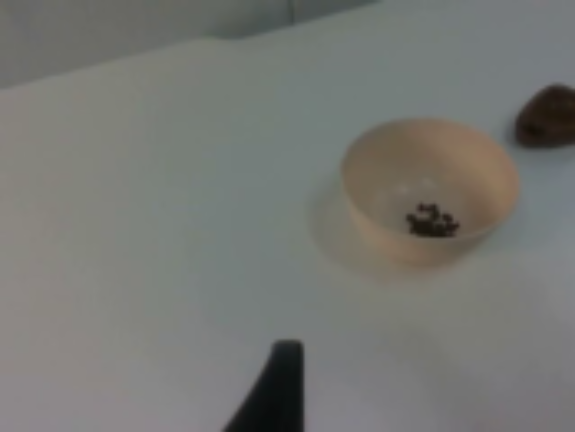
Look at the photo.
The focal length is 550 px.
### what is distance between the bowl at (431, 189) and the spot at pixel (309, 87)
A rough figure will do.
Estimated: 21 cm.

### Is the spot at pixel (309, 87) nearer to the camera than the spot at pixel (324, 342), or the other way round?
The spot at pixel (324, 342) is in front.

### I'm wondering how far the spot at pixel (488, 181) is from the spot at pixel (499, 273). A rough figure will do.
About 8 cm, straight-line.

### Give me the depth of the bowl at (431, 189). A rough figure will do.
Maybe 53 cm.

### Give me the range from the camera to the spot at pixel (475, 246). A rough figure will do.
Roughly 44 cm.

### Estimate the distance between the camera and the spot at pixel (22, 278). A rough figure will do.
About 49 cm from the camera.

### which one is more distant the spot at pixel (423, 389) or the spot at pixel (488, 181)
Looks like the spot at pixel (488, 181).

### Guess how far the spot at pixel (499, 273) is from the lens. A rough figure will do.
It's about 47 cm away.

